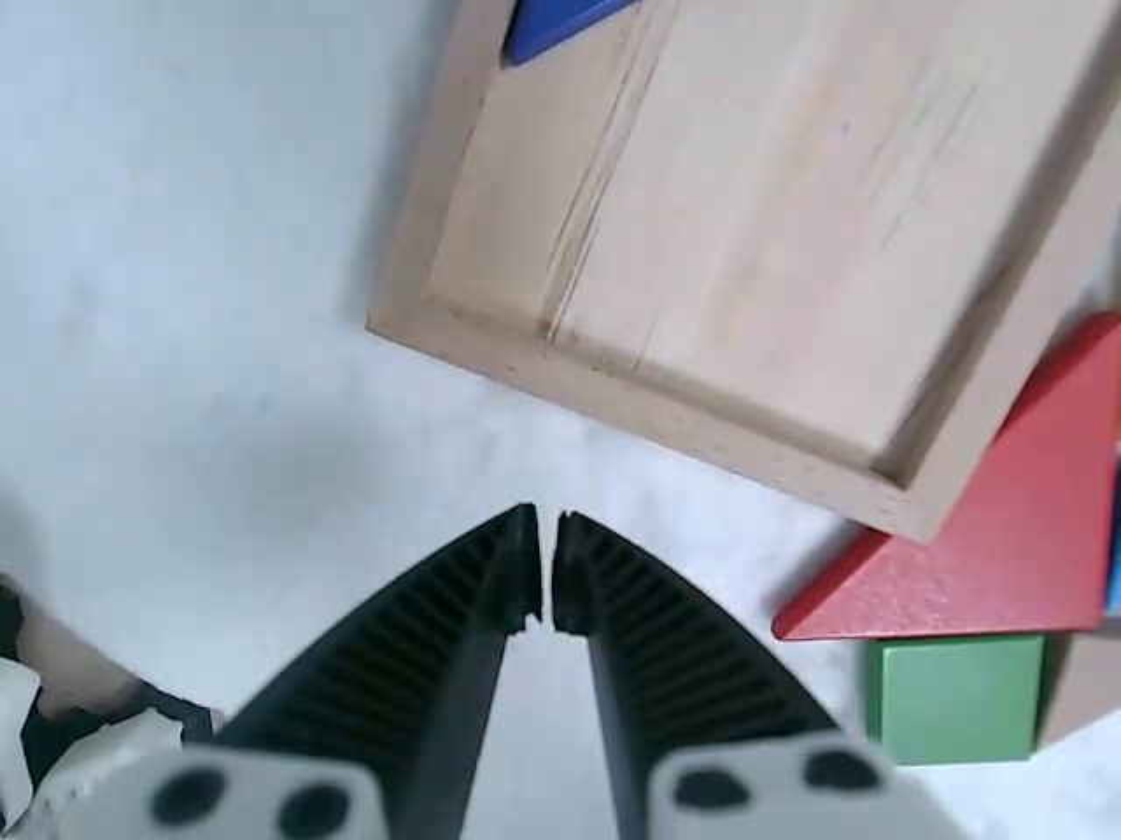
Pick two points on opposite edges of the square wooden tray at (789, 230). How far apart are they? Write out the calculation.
Real size ≈ 13.0 cm
Edge pixels: (433, 101), (1083, 289)
Apparent size = sqrt((1083 - 433)^2 + (289 - 101)^2) = 677 px
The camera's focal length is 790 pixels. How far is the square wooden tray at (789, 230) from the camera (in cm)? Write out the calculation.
Depth = focal length * real size / apparent size = 790 * 13.0 / 677 = 15.2 cm
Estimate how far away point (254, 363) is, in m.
0.170
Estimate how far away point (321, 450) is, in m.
0.176
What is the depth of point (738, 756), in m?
0.077
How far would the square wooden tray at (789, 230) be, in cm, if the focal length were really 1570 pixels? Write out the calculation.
Depth = focal length * real size / apparent size = 1570 * 13.0 / 677 = 30.1 cm
